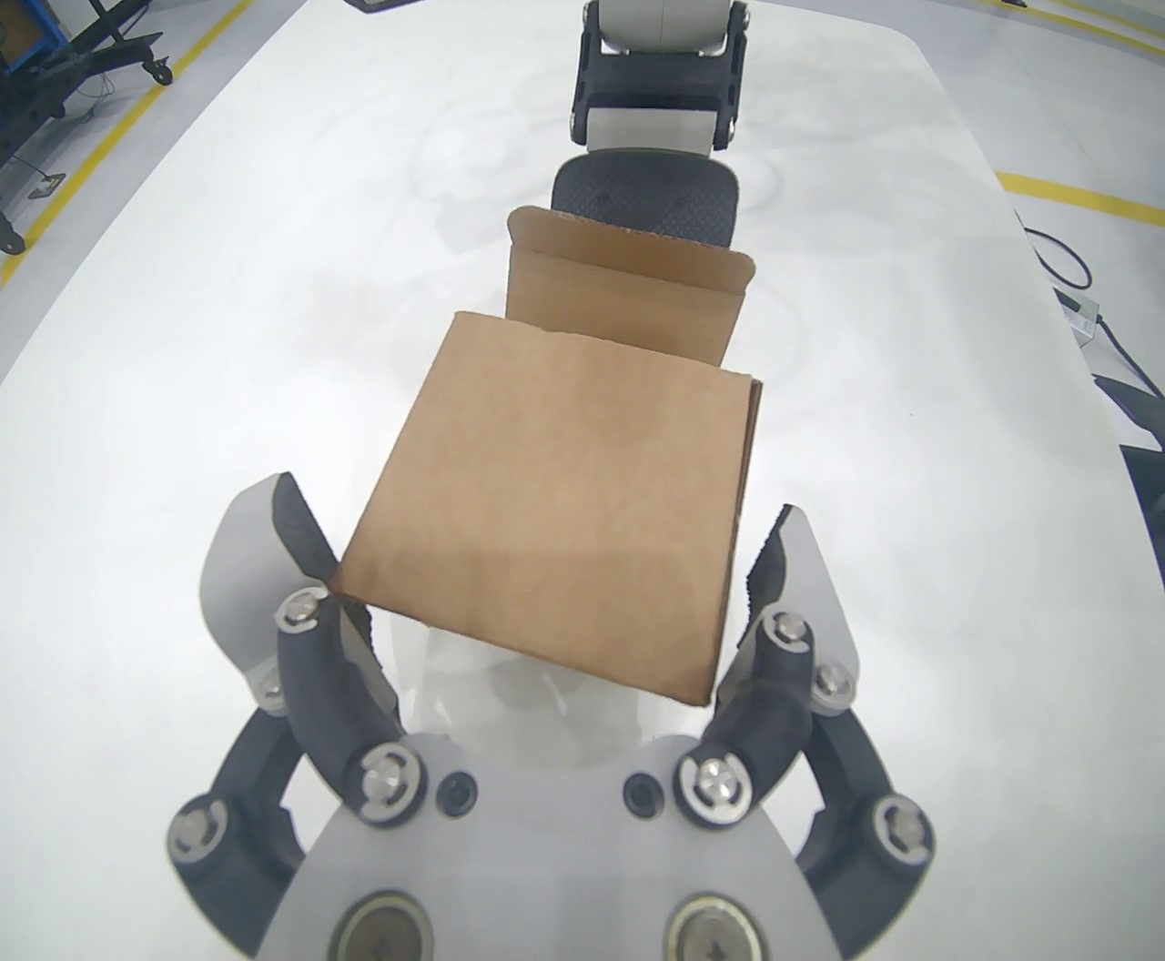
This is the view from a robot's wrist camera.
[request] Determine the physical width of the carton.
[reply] 3.3 inches
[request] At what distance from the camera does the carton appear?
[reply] 4.2 inches
